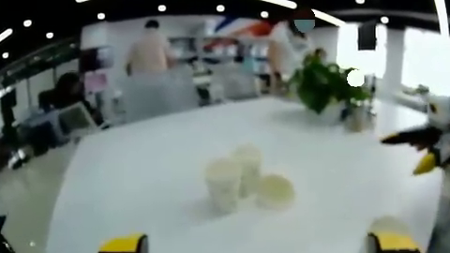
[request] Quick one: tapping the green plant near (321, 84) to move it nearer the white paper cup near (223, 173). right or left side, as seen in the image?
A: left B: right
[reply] B: right
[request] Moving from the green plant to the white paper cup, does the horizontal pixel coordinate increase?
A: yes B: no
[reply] B: no
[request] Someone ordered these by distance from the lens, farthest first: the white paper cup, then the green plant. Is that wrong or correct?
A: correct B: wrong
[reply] B: wrong
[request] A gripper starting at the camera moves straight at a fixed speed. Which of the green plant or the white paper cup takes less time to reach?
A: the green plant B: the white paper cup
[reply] B: the white paper cup
